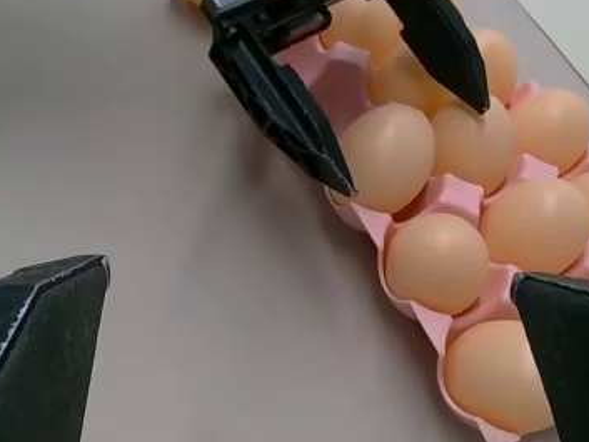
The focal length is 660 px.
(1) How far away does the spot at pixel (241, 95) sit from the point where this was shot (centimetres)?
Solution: Around 25.2 cm.
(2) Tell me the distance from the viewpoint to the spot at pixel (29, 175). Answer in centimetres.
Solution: Around 26.9 cm.
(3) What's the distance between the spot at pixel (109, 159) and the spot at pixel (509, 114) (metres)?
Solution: Around 0.183 m.
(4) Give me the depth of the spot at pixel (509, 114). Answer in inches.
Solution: Around 12.2 in.
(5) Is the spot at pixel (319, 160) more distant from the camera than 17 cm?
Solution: Yes.
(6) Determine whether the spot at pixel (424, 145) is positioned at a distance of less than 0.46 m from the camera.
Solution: Yes.
